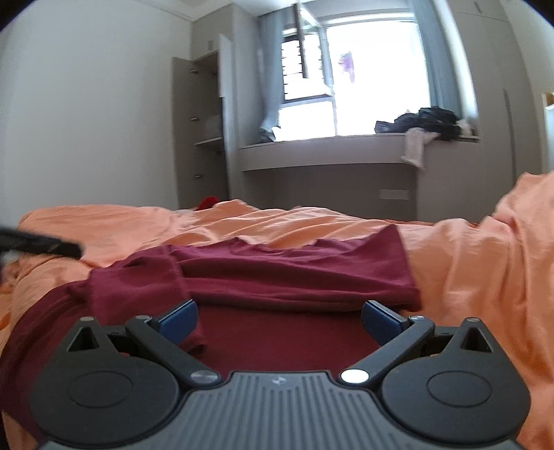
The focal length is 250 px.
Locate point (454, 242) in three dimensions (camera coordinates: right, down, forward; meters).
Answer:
(0.223, 0.006, 0.274)

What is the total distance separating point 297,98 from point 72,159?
2051 millimetres

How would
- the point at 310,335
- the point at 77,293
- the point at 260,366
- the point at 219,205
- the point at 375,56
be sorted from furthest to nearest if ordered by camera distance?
the point at 375,56
the point at 219,205
the point at 77,293
the point at 310,335
the point at 260,366

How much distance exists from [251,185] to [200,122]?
83.3 centimetres

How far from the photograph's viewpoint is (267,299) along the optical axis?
0.19 meters

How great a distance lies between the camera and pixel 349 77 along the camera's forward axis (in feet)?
7.09

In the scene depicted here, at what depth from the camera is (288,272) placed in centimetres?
23.2

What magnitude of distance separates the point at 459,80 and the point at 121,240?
230.3 centimetres

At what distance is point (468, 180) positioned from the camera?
1.28 metres

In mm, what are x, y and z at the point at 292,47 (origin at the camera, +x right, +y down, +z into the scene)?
(122, -1987, 2133)

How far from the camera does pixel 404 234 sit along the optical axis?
0.36 metres

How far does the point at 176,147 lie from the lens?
1990 millimetres

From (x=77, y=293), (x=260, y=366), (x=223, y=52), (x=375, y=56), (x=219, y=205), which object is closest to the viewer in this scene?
(x=260, y=366)

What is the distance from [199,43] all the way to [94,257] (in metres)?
2.42

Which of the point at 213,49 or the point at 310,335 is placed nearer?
the point at 310,335

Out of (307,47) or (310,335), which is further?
(307,47)

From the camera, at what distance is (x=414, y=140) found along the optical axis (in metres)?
1.34

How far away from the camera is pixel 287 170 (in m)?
2.34

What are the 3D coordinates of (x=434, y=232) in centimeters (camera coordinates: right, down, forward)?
(22.1, -0.7, 32.1)

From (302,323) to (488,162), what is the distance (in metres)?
1.75

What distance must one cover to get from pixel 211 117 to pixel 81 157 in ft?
4.22

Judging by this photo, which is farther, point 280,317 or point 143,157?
point 143,157

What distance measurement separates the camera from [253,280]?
0.769 ft
